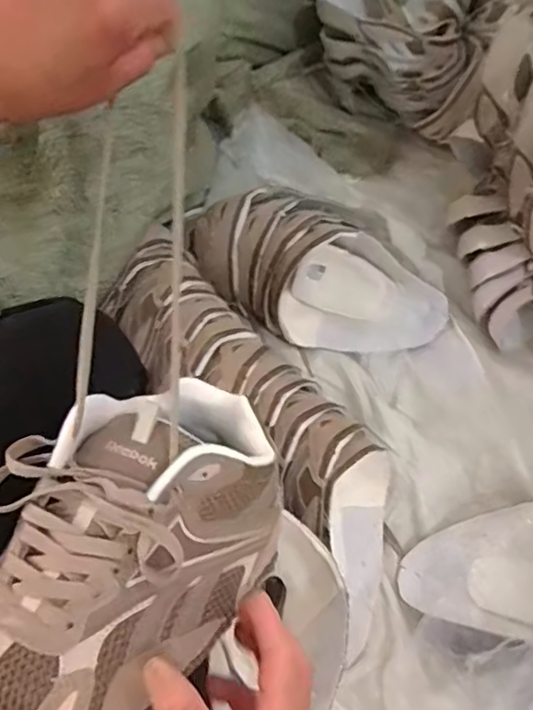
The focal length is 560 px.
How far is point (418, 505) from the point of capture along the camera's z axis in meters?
0.670

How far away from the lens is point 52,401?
0.316m

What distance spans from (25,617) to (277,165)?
74.2 cm

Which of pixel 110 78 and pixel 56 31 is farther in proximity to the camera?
pixel 110 78

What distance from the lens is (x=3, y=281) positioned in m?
0.519

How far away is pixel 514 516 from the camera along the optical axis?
0.621 metres

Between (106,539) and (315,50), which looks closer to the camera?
(106,539)

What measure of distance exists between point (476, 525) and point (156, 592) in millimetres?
467

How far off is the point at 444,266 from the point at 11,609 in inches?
27.11

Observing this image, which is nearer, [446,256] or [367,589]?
[367,589]

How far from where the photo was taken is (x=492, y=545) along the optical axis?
623 millimetres

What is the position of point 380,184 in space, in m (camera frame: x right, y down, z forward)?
(0.190, -0.283, 0.934)

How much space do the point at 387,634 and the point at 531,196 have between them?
51.4 cm

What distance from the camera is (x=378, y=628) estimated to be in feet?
2.011

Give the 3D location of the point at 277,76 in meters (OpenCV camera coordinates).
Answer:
(0.019, -0.457, 0.939)

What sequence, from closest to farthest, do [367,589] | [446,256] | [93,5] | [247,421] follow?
1. [93,5]
2. [247,421]
3. [367,589]
4. [446,256]

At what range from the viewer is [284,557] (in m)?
0.522

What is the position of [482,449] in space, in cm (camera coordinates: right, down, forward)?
(26.7, 11.7, 67.8)

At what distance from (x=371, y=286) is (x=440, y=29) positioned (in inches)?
17.28

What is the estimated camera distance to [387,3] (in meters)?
0.849

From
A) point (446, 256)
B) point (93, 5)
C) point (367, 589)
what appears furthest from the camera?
point (446, 256)

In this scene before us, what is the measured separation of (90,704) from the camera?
25.1 centimetres

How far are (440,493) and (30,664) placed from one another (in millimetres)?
526
